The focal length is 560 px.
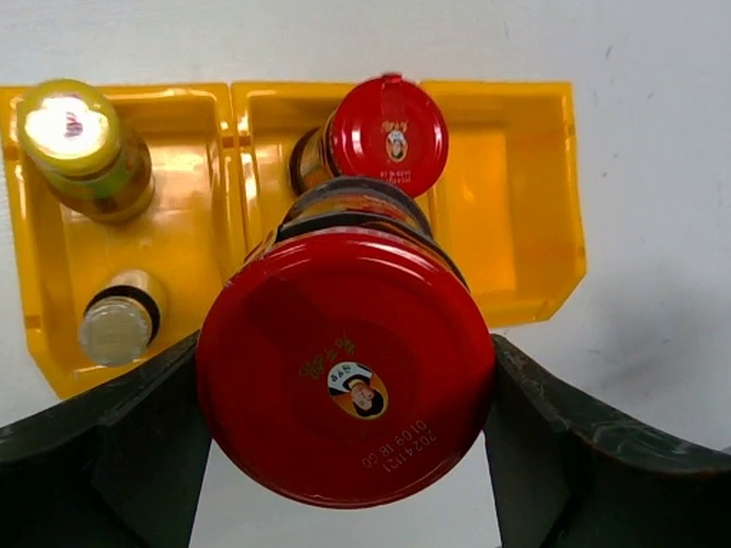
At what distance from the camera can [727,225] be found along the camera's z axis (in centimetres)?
55.8

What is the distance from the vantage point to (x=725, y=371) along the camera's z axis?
1.847 feet

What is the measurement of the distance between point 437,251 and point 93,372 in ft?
0.93

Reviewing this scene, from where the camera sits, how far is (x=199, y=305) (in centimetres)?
39.7

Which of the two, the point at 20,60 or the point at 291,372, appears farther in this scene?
the point at 20,60

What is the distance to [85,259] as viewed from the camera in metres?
0.37

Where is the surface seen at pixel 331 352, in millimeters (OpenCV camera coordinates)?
(-7, 17, 120)

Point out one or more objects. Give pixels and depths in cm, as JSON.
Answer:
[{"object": "yellow tray", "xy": [555, 205], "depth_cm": 42.1}, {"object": "wide red cap", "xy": [346, 362], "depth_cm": 12.0}]

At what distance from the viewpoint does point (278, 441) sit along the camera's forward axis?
4.95 inches

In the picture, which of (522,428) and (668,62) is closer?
(522,428)

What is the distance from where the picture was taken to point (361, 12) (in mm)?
431

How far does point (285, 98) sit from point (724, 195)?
463mm

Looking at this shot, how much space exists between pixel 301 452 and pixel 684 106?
55.9 cm

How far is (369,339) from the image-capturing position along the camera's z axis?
119 mm

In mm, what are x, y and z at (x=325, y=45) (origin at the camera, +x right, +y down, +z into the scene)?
(-30, -172, 423)

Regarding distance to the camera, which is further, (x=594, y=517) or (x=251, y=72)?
(x=251, y=72)

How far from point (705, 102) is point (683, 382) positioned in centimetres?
27.6

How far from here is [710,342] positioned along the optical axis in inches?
21.85
